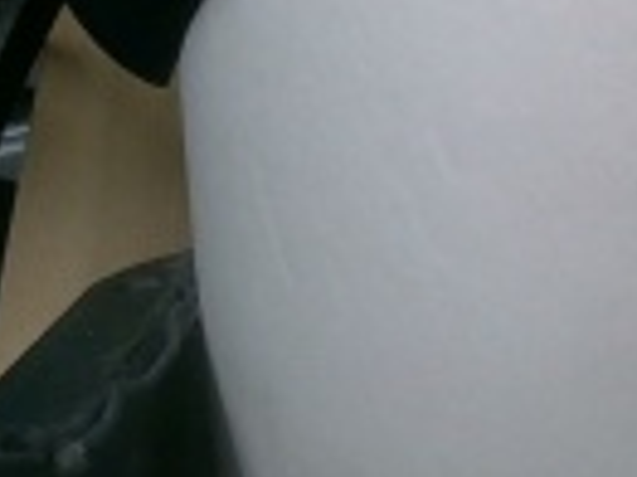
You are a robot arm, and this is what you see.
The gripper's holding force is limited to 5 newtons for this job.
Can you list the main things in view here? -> large whitish object, tan surface, dark items
Depth reading at the spot @ (615, 211)? Tell me briefly. -> The depth is 0.063 m.
Which one is farther, camera-wise: the spot at pixel (26, 94) or the spot at pixel (381, 279)? Tell me briefly. -> I'd go with the spot at pixel (26, 94).
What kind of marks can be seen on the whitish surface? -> faint crease-like lines
Estimate how far from the lens the spot at pixel (605, 2) is. Tell me briefly. -> Its depth is about 0.063 m.
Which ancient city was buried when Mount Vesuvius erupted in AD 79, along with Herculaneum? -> Pompeii was buried along with Herculaneum in that eruption.
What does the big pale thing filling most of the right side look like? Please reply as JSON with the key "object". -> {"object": "unidentified pale grey-white item with a curved left edge"}
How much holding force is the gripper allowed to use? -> The gripper may use up to 5 newtons of holding force.
